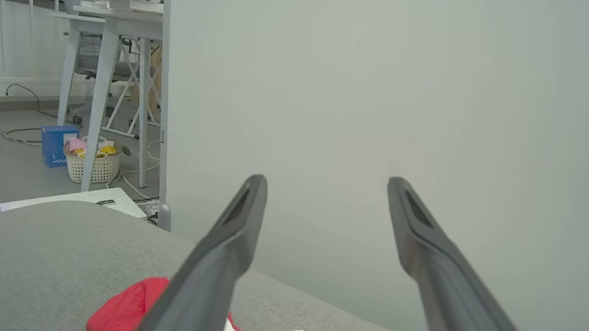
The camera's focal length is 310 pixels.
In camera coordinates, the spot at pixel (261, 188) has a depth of 11 centimetres.
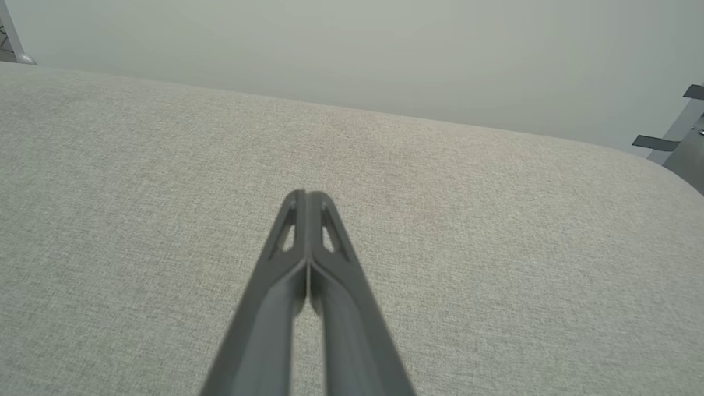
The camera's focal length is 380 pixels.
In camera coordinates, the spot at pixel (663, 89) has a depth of 59 centimetres.
